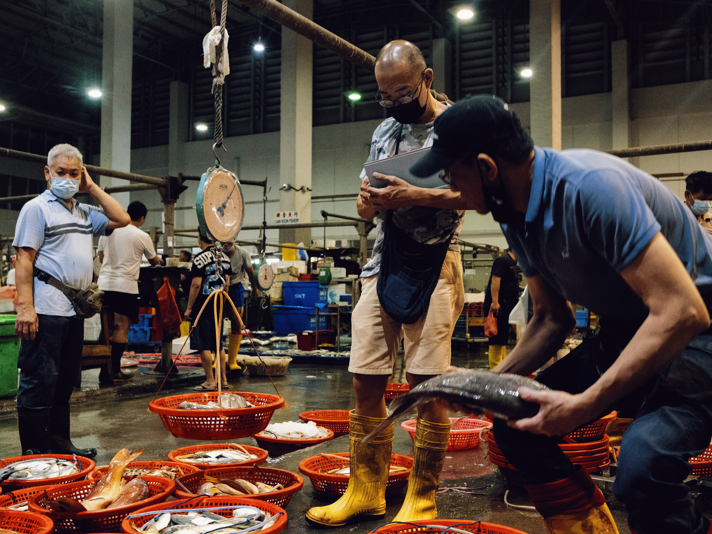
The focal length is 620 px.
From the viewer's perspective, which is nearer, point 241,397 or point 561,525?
point 561,525

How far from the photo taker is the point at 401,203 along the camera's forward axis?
2316mm

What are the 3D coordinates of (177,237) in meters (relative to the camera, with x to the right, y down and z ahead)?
(-7.12, -1.19, 24.66)

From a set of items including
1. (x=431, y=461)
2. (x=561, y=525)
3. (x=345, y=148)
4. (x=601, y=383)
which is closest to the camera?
(x=601, y=383)

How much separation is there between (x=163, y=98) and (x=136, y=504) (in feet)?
78.8

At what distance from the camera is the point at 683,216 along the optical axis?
145 centimetres

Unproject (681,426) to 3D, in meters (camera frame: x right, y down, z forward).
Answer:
(0.73, 0.36, 1.39)

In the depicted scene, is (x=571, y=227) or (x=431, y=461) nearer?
(x=571, y=227)

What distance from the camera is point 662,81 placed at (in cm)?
1778

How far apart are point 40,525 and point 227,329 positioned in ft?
31.0

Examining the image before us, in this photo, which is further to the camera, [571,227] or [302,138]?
[302,138]

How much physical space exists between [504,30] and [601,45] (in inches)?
111

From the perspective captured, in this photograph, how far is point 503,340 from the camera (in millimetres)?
6839

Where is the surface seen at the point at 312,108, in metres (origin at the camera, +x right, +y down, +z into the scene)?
(-1.48, -5.38, 21.02)

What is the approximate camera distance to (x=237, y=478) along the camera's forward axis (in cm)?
272

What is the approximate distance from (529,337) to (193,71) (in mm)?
23335

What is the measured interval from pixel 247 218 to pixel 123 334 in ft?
55.3

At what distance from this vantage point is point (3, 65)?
2163cm

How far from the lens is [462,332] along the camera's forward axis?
12582 millimetres

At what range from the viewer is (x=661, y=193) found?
4.71ft

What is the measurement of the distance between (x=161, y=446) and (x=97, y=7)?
18143 mm

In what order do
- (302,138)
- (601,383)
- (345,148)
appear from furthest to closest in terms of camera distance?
(345,148) > (302,138) > (601,383)

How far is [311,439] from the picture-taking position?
12.1 ft
